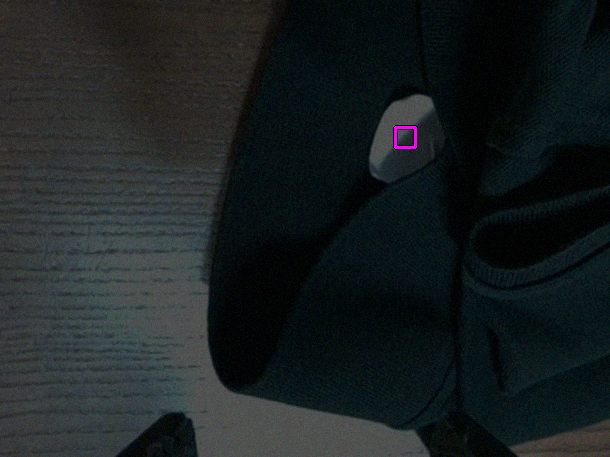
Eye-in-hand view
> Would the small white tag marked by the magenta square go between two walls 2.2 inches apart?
Yep
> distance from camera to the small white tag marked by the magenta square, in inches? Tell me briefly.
Close to 6.5 inches.
